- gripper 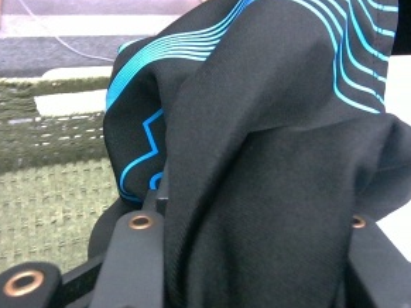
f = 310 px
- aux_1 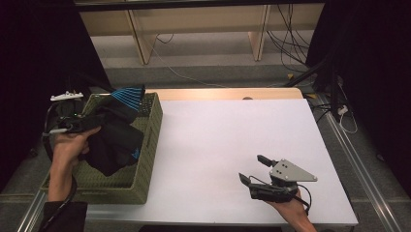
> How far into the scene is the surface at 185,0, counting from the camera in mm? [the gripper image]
roughly 2018 mm
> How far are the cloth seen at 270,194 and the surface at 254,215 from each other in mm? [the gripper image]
roughly 6 mm
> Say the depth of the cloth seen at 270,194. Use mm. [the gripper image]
roughly 69 mm
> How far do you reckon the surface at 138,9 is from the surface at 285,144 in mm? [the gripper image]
roughly 2027 mm
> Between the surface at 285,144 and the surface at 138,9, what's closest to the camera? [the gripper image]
the surface at 285,144
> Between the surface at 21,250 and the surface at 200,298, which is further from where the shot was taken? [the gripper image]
the surface at 21,250
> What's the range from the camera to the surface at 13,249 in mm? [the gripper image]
roughly 279 mm
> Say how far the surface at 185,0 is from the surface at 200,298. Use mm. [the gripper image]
roughly 2219 mm
